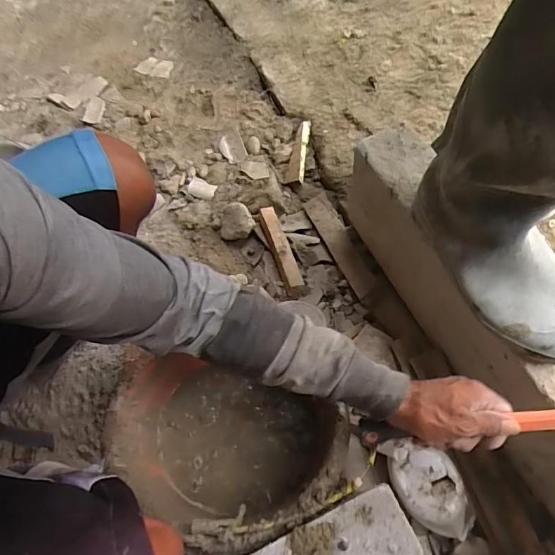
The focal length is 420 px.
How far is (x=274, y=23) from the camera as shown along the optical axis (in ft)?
3.765

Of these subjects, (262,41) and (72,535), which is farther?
(262,41)

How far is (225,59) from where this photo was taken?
43.93 inches

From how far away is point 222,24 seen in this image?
1.170 meters

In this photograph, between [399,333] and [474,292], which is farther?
[399,333]

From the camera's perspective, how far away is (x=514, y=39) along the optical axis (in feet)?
1.100

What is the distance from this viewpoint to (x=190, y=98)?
3.403ft

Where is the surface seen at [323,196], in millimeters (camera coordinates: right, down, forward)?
(98, -171, 891)

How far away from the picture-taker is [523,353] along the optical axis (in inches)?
18.23

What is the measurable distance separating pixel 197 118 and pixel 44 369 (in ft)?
2.102

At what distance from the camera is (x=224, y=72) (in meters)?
1.083

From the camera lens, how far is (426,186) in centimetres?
52.8

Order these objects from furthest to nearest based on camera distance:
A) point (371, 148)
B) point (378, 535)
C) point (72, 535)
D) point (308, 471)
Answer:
1. point (371, 148)
2. point (308, 471)
3. point (378, 535)
4. point (72, 535)

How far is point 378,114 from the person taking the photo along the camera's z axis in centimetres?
103.2

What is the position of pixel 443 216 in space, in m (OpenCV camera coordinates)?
(0.202, -0.073, 0.500)

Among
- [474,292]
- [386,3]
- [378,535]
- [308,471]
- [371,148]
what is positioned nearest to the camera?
[378,535]

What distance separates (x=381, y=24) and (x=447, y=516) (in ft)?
3.884

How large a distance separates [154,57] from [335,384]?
108.6cm

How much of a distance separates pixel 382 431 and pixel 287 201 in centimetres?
56.9

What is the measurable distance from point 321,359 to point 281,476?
9.48 inches

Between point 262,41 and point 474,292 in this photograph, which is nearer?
point 474,292

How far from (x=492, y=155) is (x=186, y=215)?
63.6 centimetres

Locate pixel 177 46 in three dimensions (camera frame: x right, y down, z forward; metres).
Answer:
(-0.269, -0.623, 1.186)
